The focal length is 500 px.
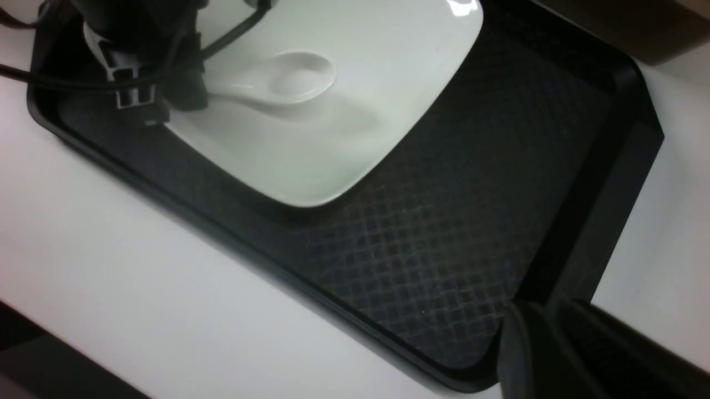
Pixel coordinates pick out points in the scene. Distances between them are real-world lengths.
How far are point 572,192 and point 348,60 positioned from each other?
0.20 meters

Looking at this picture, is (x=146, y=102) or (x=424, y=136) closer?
(x=146, y=102)

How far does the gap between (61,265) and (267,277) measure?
134mm

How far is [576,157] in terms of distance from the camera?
0.39m

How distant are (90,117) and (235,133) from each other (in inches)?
4.09

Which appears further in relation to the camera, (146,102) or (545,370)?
(146,102)

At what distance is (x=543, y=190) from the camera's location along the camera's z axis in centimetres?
37.9

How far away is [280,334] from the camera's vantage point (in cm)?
33.0

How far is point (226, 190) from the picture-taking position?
357 millimetres

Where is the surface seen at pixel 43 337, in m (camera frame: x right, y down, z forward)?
(-0.203, 0.081, 0.319)

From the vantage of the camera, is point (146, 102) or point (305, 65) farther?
point (305, 65)

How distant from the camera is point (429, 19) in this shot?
39.7 centimetres

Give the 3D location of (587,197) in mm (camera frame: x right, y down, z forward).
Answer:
(158, -8, 359)

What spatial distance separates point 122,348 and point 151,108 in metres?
0.15

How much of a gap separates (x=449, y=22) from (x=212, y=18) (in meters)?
0.19

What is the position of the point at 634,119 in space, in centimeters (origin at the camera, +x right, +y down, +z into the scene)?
(20.0, -6.6, 37.7)

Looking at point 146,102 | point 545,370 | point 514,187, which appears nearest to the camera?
point 545,370

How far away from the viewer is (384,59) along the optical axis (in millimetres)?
392

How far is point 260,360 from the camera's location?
0.32 m

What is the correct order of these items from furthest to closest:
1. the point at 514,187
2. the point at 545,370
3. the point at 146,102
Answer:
the point at 514,187 > the point at 146,102 > the point at 545,370

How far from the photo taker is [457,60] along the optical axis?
1.249ft

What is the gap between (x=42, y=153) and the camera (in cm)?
35.7
